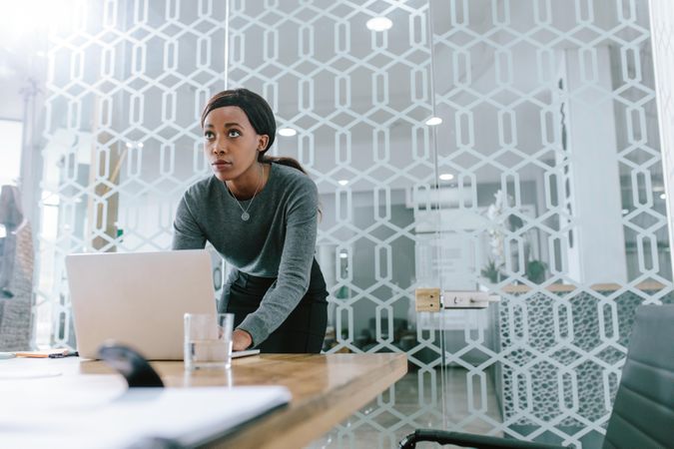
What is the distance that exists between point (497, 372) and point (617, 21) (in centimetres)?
157

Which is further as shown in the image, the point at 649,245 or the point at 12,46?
the point at 12,46

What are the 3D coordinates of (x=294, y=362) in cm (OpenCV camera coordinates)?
(-8, 25, 110)

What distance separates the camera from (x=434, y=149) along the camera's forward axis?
2.61 meters

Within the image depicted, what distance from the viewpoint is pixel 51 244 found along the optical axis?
9.84 feet

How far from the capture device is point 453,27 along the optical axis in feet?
8.82

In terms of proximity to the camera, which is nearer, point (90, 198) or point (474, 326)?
point (474, 326)

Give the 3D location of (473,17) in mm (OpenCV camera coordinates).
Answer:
(611, -925, 2676)

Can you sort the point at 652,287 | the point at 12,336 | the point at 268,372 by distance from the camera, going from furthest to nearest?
the point at 12,336, the point at 652,287, the point at 268,372

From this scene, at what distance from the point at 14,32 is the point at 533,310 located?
3.01 metres

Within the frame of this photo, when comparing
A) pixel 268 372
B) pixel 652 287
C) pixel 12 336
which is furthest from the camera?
pixel 12 336

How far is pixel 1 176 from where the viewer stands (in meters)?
3.15

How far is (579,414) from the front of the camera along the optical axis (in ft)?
7.75

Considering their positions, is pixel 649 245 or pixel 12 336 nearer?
pixel 649 245

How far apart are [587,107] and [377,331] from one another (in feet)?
4.25

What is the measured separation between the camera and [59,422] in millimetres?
410

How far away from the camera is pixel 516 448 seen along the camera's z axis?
101 centimetres

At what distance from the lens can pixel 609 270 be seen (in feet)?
7.86

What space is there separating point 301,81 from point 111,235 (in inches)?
47.4

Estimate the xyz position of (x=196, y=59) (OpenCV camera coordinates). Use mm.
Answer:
(-702, -824, 2990)

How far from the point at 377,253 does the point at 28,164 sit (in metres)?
1.92

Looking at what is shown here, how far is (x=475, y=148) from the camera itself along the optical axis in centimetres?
258

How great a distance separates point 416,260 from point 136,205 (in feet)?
4.64
